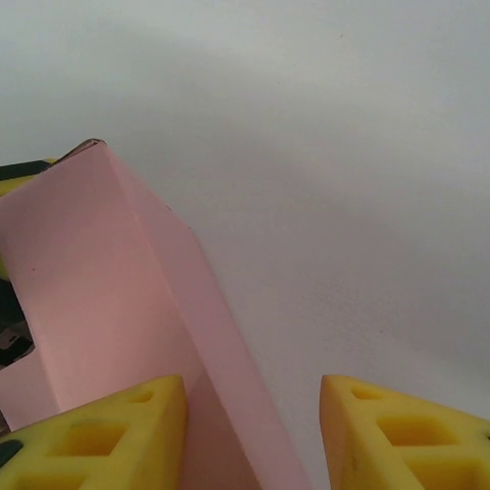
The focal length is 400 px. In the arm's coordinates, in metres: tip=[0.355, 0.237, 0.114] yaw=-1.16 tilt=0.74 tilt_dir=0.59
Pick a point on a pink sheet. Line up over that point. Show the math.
Pink sheet: at (120, 298)
Going straight down, the gripper lands at: (283, 375)
Offset right in the picture ~ -0.036 m
Offset up in the picture ~ 0.025 m
Picture right, in the arm's axes = (cos(yaw), sin(yaw)) = (cos(-1.16), sin(-1.16)) = (0.399, -0.917)
Picture up, in the arm's axes = (-sin(yaw), cos(yaw)) = (0.917, 0.399)
Move = offset right * picture right + offset up * picture up = -0.036 * (0.399, -0.917) + 0.025 * (0.917, 0.399) = (0.009, 0.043) m
Goal = tip + move = (0.355, 0.237) + (0.009, 0.043) = (0.364, 0.280) m
Distance to move = sqrt(0.009**2 + 0.043**2) = 0.044 m
Lined up before moving (within 0.02 m)? 0.044 >= 0.02, so no
